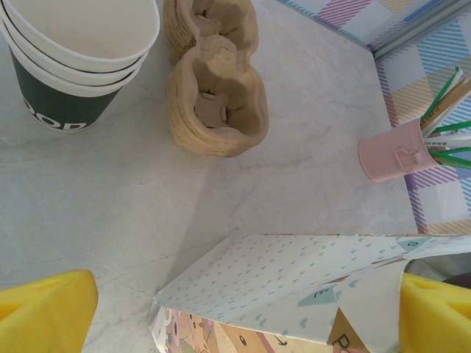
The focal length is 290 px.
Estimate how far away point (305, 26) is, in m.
0.582
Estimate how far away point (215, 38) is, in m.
0.308
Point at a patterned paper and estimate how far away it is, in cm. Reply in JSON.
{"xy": [322, 290], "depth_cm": 11.9}
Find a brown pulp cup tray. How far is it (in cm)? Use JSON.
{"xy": [218, 109], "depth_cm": 33.8}
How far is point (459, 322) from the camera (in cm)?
6.0
